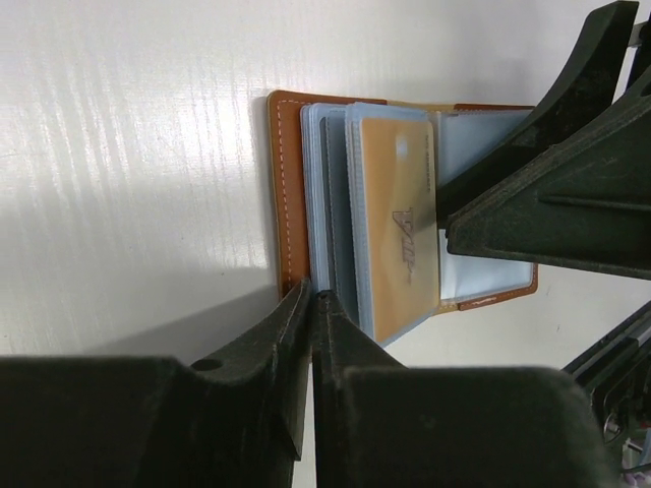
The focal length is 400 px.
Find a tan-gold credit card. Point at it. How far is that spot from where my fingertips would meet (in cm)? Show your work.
Where the fingertips would meet: pixel (311, 299), depth ≈ 14.9 cm
Tan-gold credit card: pixel (397, 146), depth ≈ 16.0 cm
Ahead = object depth − fingertip depth = 16.0 − 14.9 = 1.1 cm
Right of the fingertips ≈ 3.4 cm
Down from the fingertips ≈ -6.0 cm
Straight-line distance = √(ahead² + right² + down²) = √(1.1² + 3.4² + (-6.0)²) = 7.0 cm
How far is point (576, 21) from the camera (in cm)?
27.8
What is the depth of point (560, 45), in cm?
26.8
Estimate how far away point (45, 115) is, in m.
0.107
